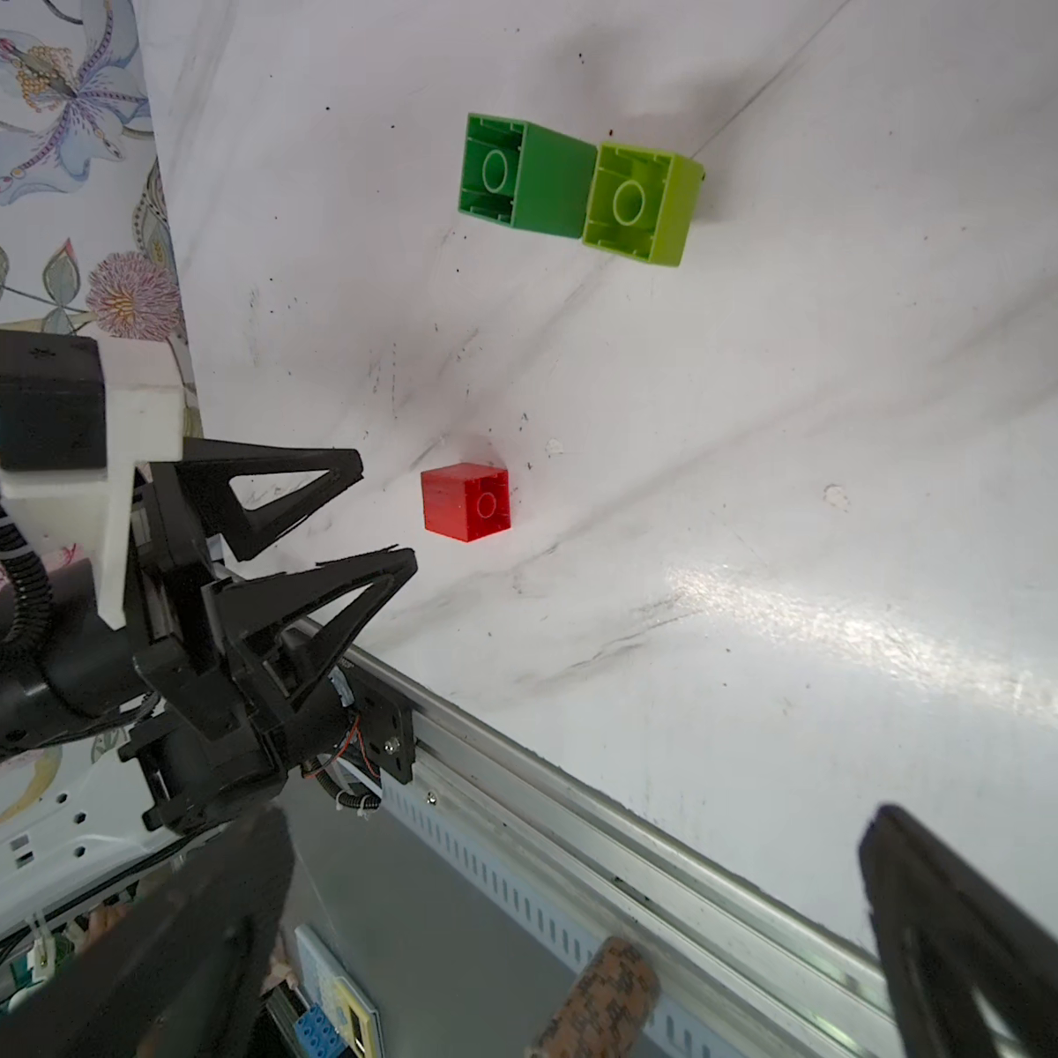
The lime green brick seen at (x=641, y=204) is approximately 1.5 in in width.
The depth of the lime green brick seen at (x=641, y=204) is 8.3 in.
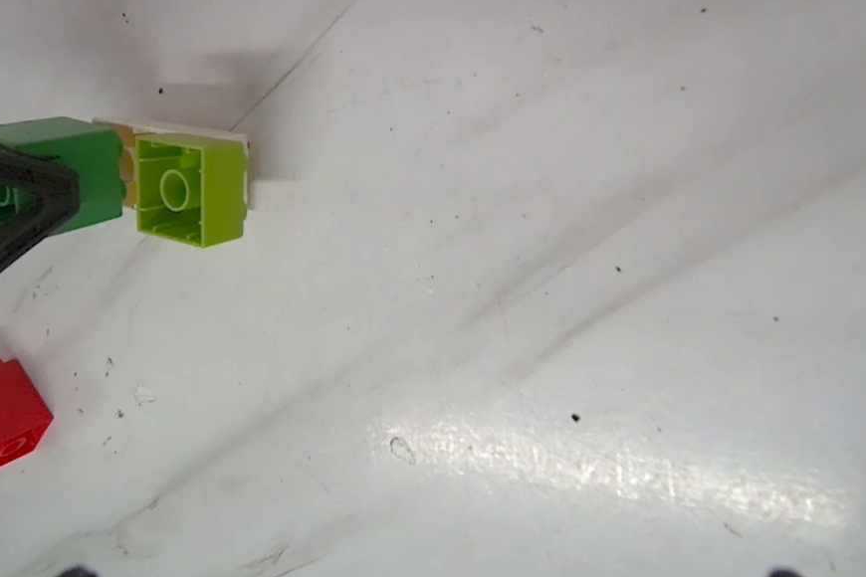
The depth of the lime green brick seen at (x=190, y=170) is 8.8 in.
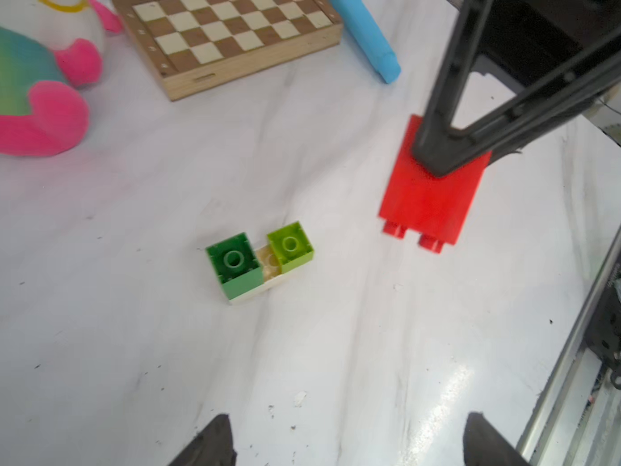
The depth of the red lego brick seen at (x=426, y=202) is 4.2 in.
